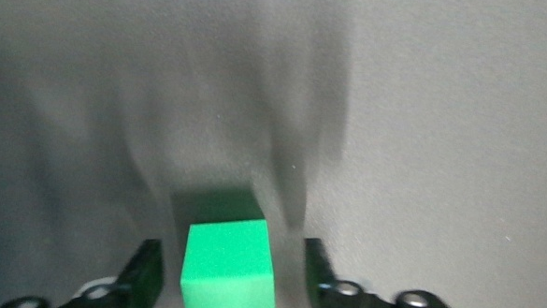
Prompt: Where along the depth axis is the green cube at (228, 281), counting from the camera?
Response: From the lens, the green cube at (228, 281) is about 0.126 m away.

